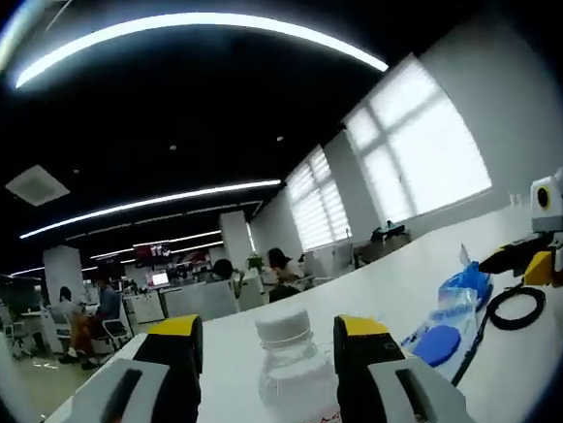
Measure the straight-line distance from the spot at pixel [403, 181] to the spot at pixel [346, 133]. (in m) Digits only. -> 1.29
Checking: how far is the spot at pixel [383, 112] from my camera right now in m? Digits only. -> 2.41
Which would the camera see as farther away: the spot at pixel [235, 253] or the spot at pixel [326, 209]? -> spot at pixel [235, 253]
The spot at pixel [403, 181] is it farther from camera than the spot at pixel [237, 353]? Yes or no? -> Yes.
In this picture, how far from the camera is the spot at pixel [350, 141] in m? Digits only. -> 3.10
